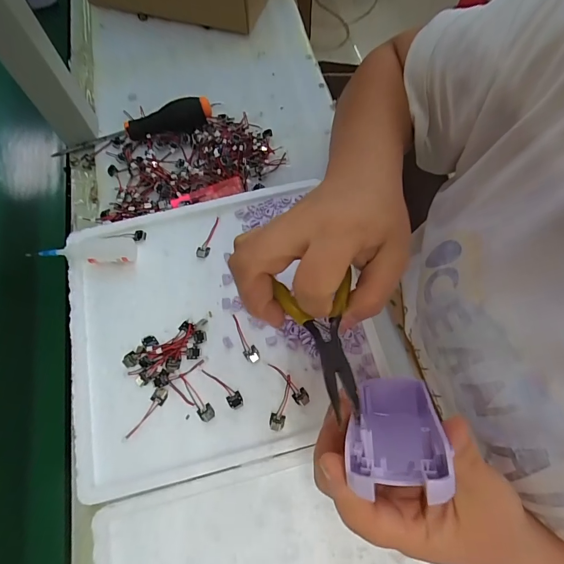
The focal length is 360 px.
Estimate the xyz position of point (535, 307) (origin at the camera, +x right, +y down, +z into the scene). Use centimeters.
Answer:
(14.7, 1.5, 20.9)

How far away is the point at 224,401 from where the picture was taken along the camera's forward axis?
1.038 feet

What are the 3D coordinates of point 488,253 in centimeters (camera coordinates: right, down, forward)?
(13.3, -1.8, 23.2)

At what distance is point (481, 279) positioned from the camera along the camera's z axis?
23.1 cm

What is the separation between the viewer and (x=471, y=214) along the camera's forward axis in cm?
25.8

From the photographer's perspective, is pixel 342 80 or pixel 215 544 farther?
pixel 342 80

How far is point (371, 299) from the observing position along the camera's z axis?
0.206 m

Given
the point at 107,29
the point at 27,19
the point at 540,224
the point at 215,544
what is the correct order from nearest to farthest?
the point at 540,224 < the point at 215,544 < the point at 27,19 < the point at 107,29

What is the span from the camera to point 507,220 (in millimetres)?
226

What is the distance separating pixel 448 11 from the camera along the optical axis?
283mm

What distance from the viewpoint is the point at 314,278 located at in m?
0.184

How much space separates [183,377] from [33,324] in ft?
0.696

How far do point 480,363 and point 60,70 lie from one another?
1.570 feet

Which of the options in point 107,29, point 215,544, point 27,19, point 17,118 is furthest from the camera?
point 107,29

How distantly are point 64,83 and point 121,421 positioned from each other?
1.154 feet

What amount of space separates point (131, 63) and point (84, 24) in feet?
0.332

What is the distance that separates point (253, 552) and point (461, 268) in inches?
10.36

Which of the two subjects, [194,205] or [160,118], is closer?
[194,205]

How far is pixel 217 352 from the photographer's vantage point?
13.04 inches

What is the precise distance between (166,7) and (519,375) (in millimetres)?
629

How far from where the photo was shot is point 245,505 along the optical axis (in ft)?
0.942

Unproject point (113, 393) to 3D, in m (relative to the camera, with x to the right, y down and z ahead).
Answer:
(-0.149, 0.099, 0.319)

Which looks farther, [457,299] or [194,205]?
[194,205]
